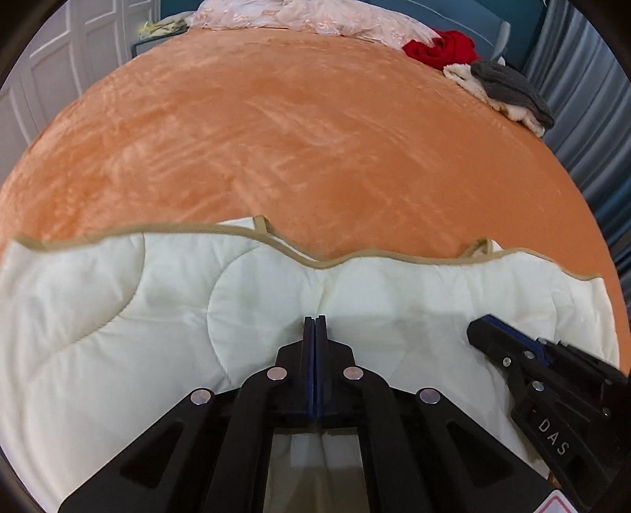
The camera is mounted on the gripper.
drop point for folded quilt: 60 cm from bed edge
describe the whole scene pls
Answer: A wide-angle view looks across a bed with an orange cover, with a white quilted item with tan edging in the foreground and black gripper parts over it. Pale pink, red, dark grey and cream fabrics are piled at the far end. There are white panelled doors on the left and a grey-blue curtain on the right.
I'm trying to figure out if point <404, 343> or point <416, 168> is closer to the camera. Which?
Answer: point <404, 343>
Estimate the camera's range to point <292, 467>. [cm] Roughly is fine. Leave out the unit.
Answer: 8
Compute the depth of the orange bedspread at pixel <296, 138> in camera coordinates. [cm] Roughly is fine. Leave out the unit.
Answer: 22
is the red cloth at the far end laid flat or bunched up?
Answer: It's bunched up in a loose heap.
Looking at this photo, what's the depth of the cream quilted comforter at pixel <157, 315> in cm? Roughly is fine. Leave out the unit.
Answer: 12
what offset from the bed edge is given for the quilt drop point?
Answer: 60 cm
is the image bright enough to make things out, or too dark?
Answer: bright enough
